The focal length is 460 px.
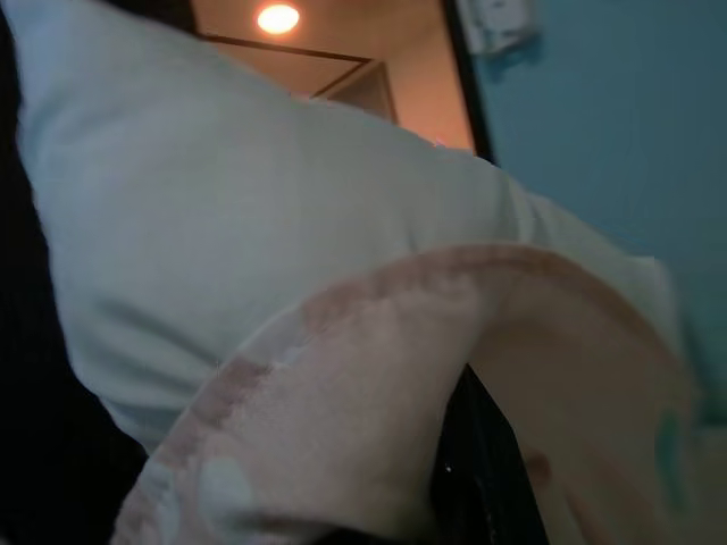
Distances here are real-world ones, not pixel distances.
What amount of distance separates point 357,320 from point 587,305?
0.072 meters

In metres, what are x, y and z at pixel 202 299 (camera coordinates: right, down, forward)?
(-0.032, 0.007, 0.093)

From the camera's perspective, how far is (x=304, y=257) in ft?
0.297

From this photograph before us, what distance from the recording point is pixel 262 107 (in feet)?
0.389

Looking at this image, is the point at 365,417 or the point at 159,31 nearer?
the point at 365,417

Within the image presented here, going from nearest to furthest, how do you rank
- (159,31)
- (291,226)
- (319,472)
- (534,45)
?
(319,472), (291,226), (159,31), (534,45)

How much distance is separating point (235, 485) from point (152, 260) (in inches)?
2.15

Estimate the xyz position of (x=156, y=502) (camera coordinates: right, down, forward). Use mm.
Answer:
(-36, 41, 80)

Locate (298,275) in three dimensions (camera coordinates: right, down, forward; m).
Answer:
(-0.012, 0.002, 0.089)

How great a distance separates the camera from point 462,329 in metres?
0.080

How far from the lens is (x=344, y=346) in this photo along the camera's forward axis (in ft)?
0.229

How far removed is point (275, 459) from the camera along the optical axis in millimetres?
67

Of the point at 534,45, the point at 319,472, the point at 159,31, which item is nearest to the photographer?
the point at 319,472

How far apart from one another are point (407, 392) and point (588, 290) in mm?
67

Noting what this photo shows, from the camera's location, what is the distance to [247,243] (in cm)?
9.4

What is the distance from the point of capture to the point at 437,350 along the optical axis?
0.075 meters

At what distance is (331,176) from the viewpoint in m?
0.103

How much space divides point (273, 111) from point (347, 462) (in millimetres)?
88

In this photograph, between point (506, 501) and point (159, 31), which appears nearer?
point (506, 501)

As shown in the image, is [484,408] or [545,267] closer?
[484,408]

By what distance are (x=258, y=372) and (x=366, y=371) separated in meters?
0.017

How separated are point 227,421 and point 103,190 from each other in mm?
74

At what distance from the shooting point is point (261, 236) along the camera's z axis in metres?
0.094
